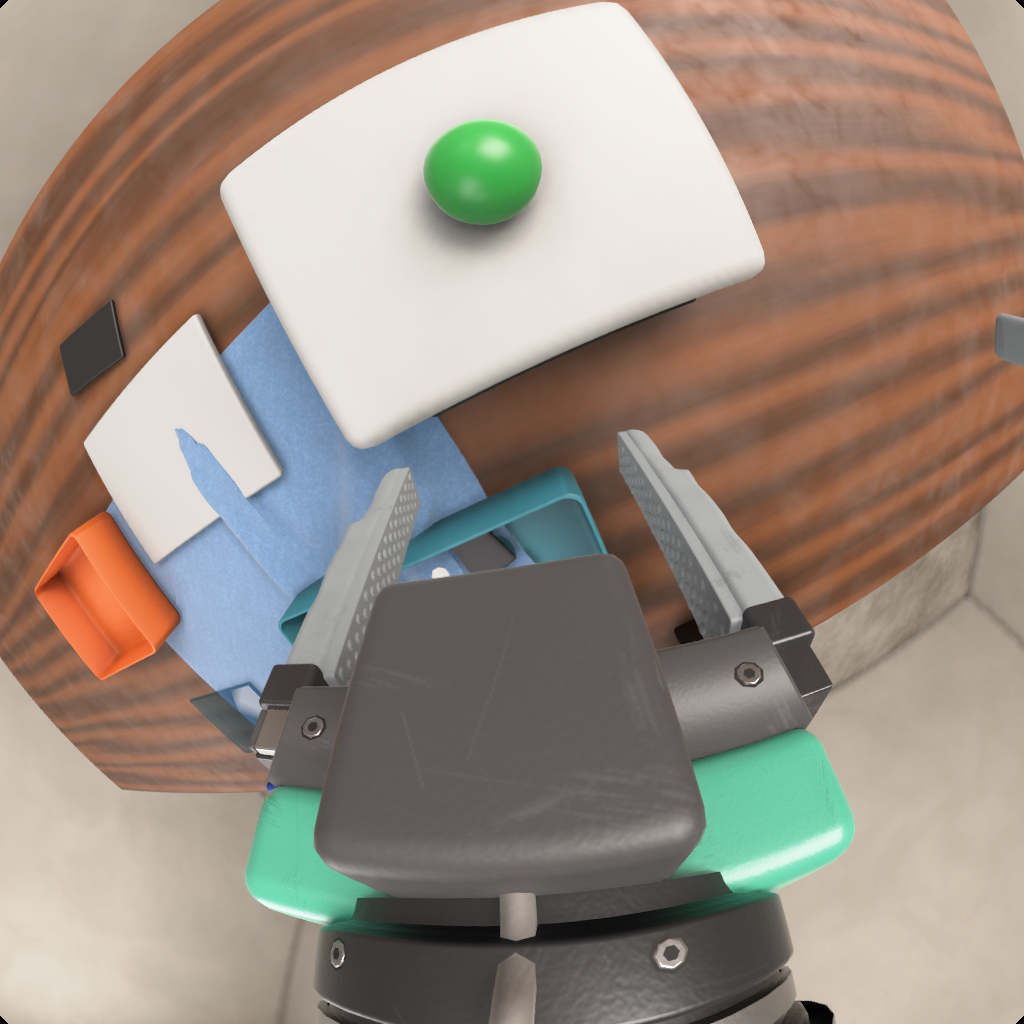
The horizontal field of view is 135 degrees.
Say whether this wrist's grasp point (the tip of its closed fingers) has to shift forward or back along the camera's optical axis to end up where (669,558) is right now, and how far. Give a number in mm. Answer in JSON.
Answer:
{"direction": "back", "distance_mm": 52}

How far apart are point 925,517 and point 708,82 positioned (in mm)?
420

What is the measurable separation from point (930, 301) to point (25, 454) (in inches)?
34.38

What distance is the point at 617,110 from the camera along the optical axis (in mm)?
112

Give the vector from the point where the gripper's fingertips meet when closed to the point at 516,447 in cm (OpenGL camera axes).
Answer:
(0.1, 2.2, -9.5)

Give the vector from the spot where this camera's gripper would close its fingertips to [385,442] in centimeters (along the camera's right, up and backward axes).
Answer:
(-7.7, 2.4, -8.3)

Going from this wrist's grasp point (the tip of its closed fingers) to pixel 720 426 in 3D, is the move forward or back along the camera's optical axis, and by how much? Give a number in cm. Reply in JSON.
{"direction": "forward", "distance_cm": 9.0}

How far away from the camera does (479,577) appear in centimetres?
5.0

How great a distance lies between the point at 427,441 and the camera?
25.9 cm

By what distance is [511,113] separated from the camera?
11.4 centimetres

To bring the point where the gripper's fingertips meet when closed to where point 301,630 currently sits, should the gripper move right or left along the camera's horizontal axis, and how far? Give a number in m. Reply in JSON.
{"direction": "left", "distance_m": 0.052}

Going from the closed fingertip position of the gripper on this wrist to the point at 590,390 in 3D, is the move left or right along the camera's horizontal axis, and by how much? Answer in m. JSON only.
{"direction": "right", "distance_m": 0.045}

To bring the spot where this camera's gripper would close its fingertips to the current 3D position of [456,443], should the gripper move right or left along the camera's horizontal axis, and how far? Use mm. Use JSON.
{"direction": "left", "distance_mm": 35}

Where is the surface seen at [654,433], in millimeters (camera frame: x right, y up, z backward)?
(90, 49, -260)

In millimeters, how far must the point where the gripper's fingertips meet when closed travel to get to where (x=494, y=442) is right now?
98

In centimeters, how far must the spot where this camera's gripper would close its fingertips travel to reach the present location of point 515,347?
4.6

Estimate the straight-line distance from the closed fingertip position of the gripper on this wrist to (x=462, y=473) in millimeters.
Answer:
105

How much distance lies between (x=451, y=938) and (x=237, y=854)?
2.649 metres

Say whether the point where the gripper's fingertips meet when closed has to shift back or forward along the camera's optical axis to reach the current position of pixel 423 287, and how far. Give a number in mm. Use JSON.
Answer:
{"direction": "back", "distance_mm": 24}

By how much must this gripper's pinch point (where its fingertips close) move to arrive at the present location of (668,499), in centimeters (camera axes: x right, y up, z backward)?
(4.2, -1.4, 5.2)
